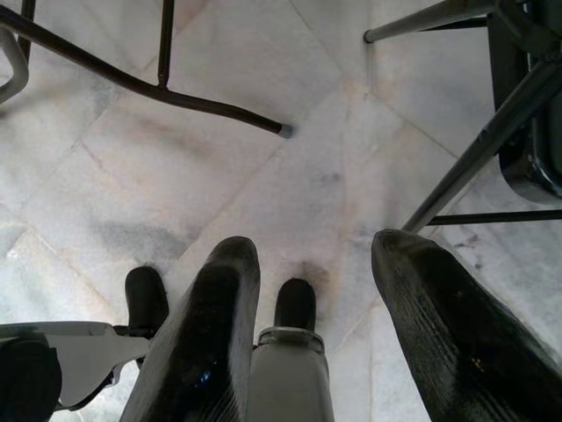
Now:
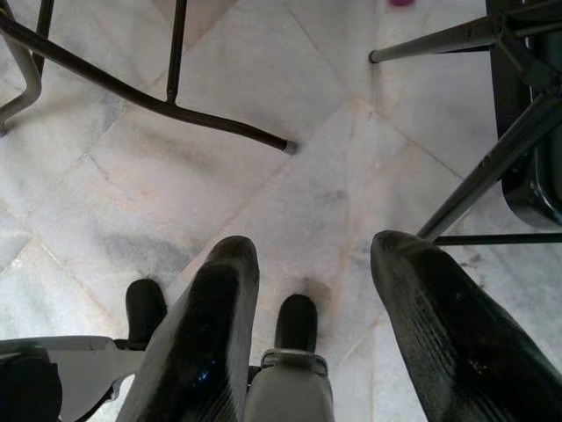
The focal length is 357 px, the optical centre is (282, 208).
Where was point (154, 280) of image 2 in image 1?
[152, 267]
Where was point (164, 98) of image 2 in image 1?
[156, 83]
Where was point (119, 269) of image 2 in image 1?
[116, 257]
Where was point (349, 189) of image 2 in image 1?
[346, 172]
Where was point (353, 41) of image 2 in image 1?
[347, 21]
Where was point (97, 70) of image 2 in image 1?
[84, 53]
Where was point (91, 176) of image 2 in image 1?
[85, 164]
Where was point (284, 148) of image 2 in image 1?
[278, 131]
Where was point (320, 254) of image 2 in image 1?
[317, 238]
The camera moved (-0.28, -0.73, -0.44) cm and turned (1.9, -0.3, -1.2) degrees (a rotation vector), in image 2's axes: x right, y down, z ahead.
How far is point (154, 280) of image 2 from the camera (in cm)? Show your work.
Same point in image 1: (152, 267)
Lens distortion: small
With the camera's turn undone = (152, 267) rotated by (-1.9, 0.3, 1.2) degrees = (152, 276)
Shift in y = 276 - 280 = -4 px, too small to triangulate
Depth by eye: about 67.2 cm
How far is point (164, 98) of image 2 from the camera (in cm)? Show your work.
Same point in image 1: (156, 83)
Lens distortion: small
With the camera's turn undone = (156, 83) rotated by (-1.9, 0.3, 1.2) degrees = (162, 94)
Shift in y = 94 - 98 = -4 px, too small to triangulate
Depth by eye: about 72.3 cm
